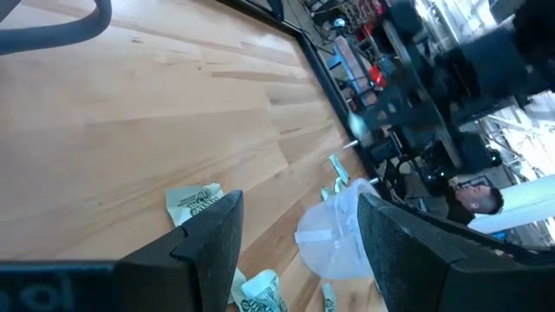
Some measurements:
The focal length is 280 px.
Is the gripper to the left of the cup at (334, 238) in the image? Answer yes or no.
Yes
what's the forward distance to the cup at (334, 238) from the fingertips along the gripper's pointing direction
14.3 cm along the approach axis.
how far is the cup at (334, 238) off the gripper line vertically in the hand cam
Should be 11.8 cm down.
